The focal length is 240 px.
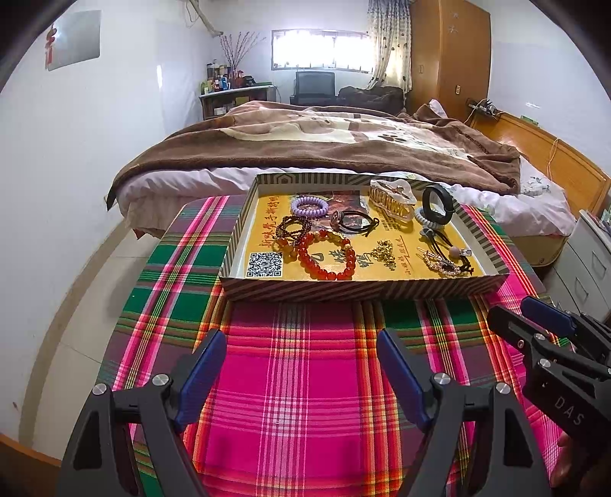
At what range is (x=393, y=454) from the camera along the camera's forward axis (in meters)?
0.121

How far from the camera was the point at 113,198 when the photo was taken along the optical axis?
0.572 m

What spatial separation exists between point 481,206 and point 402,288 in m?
0.591

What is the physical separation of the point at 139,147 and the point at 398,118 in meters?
1.977

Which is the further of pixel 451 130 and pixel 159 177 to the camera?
pixel 451 130

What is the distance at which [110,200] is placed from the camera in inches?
22.60

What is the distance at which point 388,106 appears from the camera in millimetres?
1831

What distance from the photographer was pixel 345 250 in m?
0.266

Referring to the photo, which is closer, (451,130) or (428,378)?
(428,378)

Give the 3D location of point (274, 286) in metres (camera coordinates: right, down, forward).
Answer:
(-0.025, 0.017, 0.203)

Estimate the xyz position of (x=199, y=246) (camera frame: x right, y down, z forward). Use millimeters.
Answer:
(-134, -28, 285)

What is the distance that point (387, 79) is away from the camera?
185.4 centimetres

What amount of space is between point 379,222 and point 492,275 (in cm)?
16.9

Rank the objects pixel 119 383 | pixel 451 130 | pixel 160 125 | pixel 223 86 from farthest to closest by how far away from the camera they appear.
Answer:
pixel 223 86 → pixel 160 125 → pixel 451 130 → pixel 119 383

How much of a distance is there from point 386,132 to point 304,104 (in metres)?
1.570

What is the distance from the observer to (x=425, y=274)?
24.5 cm

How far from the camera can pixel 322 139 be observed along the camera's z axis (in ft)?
2.597

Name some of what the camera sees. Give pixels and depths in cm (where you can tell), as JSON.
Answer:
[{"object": "purple coil hair tie", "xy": [310, 207]}, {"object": "gold chain", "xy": [386, 251]}, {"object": "dark bead bracelet", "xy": [292, 225]}, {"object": "brown blanket", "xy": [324, 141], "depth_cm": 77.1}, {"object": "black band", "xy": [438, 205]}, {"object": "shallow striped box tray", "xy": [358, 289], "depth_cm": 20.4}]
